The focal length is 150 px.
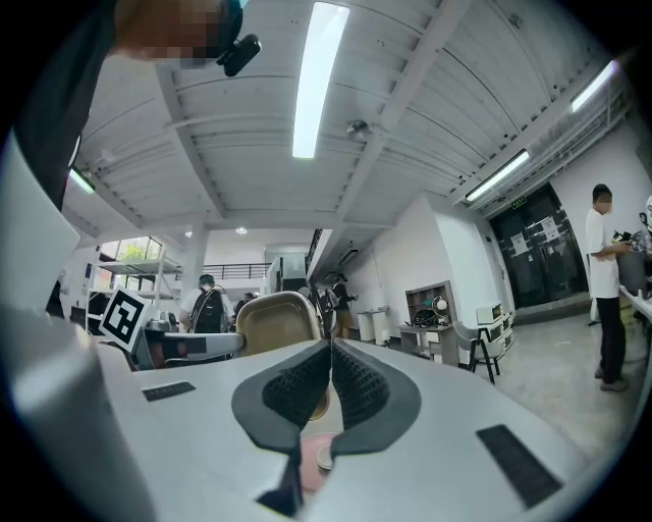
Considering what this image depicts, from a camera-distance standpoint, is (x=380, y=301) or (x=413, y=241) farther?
(x=380, y=301)

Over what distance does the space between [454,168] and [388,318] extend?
348.9 cm

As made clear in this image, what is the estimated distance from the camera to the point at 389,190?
2466 mm

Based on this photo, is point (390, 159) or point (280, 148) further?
point (390, 159)

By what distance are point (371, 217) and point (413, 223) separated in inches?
35.28

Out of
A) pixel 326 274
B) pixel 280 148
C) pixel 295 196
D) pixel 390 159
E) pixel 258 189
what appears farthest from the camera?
pixel 326 274

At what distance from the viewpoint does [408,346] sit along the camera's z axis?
2.484 metres

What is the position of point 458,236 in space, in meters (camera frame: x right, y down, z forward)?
(2.359, -0.479, 2.279)

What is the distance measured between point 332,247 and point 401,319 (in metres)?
2.449

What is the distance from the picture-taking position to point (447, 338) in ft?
5.558

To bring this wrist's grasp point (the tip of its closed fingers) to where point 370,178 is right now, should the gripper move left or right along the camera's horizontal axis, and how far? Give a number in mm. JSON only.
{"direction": "right", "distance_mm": 659}

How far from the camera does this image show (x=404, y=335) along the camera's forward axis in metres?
2.525

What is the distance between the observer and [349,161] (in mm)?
1870

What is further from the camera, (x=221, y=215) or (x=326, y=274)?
(x=326, y=274)

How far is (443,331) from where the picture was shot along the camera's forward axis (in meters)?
1.709

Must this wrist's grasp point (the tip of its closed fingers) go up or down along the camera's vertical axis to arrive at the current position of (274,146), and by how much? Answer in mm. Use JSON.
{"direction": "up", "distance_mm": 1445}

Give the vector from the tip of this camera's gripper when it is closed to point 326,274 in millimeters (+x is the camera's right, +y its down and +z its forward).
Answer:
(-90, 462, 6237)

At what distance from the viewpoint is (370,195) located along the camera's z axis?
257.7cm

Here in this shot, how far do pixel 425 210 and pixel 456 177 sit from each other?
0.916 metres

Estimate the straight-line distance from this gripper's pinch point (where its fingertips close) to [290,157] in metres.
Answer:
2.188

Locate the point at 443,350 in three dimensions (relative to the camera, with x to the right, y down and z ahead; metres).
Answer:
(1.571, 1.202, 1.643)

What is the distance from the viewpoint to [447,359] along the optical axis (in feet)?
5.290

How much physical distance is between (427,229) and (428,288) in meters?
1.013

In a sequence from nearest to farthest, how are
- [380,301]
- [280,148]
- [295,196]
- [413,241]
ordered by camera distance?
[280,148]
[295,196]
[413,241]
[380,301]

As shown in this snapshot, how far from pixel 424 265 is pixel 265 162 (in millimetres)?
3009

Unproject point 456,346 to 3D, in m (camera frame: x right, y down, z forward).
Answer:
(1.869, 1.223, 1.689)

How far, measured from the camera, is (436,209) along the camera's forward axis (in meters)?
2.343
